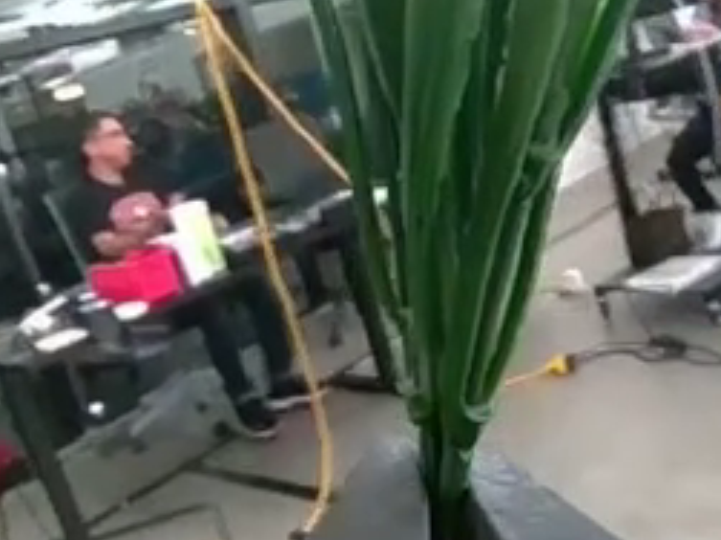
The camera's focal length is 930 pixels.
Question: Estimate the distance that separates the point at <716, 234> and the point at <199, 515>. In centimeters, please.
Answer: 228.1

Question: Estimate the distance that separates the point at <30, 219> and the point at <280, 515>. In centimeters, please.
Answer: 197.6

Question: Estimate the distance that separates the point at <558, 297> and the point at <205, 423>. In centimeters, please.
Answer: 166.0

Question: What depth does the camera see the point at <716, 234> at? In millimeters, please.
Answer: 3727

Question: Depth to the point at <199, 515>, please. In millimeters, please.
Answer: 3157

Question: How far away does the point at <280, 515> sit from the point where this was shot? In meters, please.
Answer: 2.983

